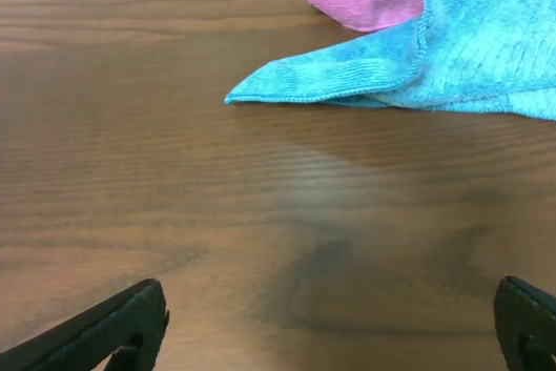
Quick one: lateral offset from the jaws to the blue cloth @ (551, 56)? 151 mm right
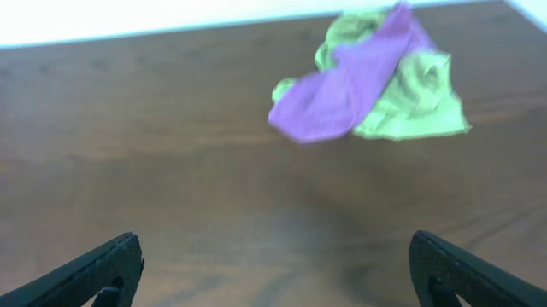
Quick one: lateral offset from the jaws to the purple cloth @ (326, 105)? 73 mm right
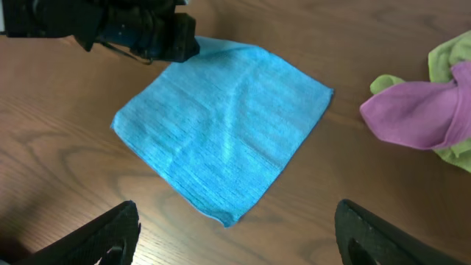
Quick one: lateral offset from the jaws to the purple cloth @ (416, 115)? 271 mm right
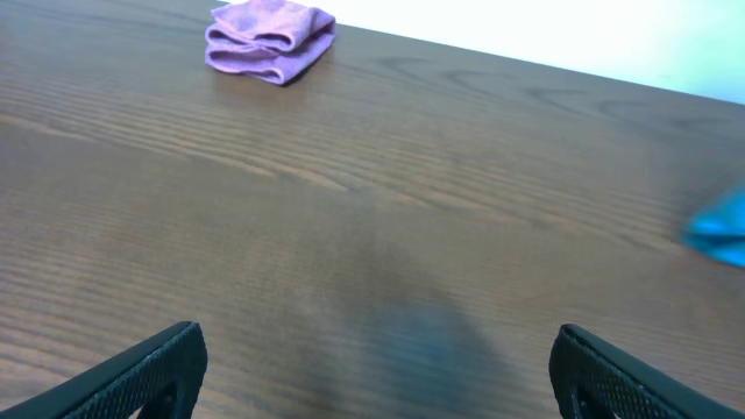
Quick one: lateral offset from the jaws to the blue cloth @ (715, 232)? 301 mm right
